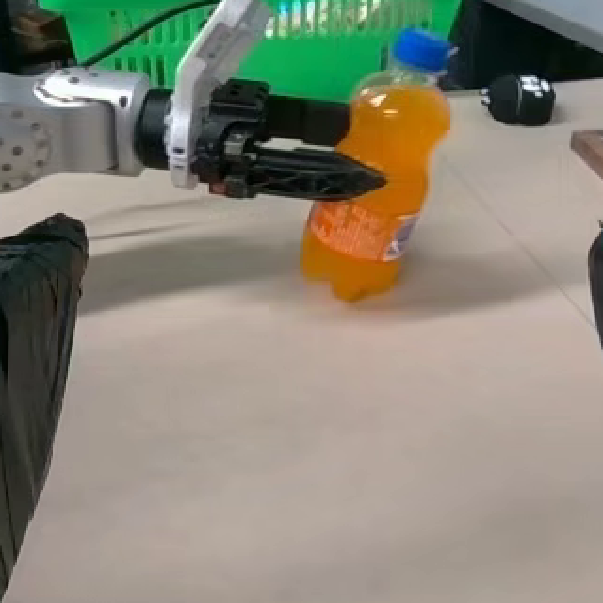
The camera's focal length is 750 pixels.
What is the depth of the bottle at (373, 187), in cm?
40.6
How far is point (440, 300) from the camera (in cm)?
42.4
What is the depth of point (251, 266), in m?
0.458
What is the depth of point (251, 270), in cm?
45.4
